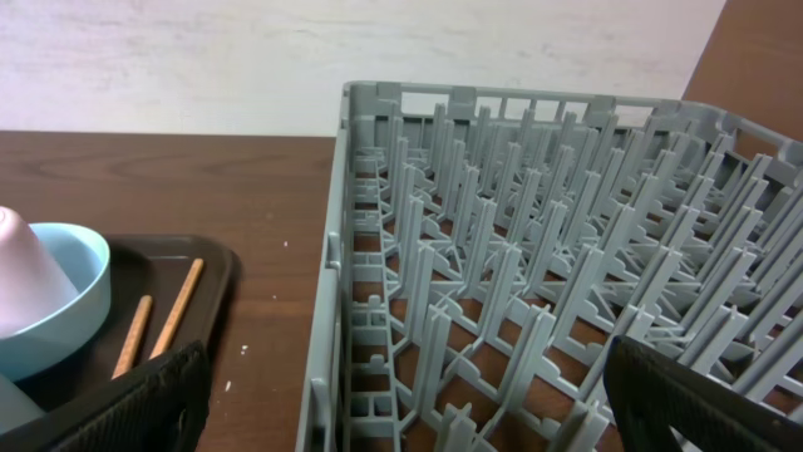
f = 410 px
If the bowl at (43,343) were pushed a little toward the right edge of the frame, would it get farther from the centre?
Answer:
no
If I nudge the cup at (38,289) horizontally to decrease its separation from the gripper, does it move left or right?
Answer:
right
